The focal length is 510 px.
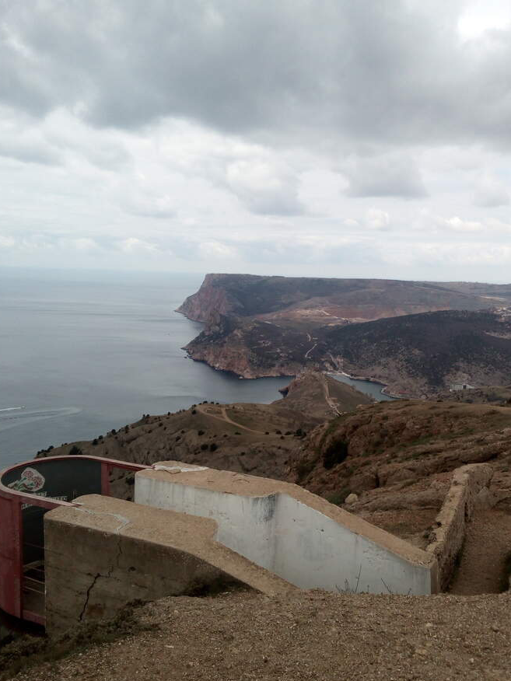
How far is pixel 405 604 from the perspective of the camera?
22.2 ft

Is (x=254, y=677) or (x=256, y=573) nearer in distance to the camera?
(x=254, y=677)

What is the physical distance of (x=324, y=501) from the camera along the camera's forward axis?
33.5 feet

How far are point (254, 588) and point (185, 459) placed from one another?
37280 millimetres

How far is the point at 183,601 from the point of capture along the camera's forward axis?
707cm

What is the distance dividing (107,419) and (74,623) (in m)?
57.1

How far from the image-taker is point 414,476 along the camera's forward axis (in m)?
16.8

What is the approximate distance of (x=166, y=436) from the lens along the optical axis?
46.8 metres

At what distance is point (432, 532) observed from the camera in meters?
9.34

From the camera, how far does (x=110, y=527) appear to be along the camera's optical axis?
859cm

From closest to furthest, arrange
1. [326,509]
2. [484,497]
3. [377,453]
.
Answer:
[326,509]
[484,497]
[377,453]

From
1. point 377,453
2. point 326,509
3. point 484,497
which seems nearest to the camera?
point 326,509

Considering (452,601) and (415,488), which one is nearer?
(452,601)

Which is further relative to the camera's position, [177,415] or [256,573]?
[177,415]

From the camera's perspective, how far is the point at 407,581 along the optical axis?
8.19 metres

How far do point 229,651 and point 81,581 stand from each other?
414cm

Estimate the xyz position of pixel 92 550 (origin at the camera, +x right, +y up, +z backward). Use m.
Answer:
(-2.77, -3.58, -8.57)

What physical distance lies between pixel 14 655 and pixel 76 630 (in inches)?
30.1

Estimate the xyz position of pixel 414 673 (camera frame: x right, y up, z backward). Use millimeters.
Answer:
(1573, -3299, -4900)

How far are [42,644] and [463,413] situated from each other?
19.3m

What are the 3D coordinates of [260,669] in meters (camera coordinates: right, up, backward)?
(0.06, -3.45, -5.21)

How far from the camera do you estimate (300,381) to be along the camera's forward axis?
239 feet

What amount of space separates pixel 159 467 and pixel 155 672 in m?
6.36
